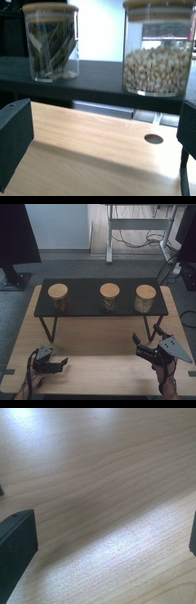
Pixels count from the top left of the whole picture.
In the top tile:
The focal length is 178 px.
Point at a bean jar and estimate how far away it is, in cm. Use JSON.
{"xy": [157, 49], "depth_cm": 14.8}
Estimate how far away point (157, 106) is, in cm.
15.9
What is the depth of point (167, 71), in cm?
15.0
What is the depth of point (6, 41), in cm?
147.7
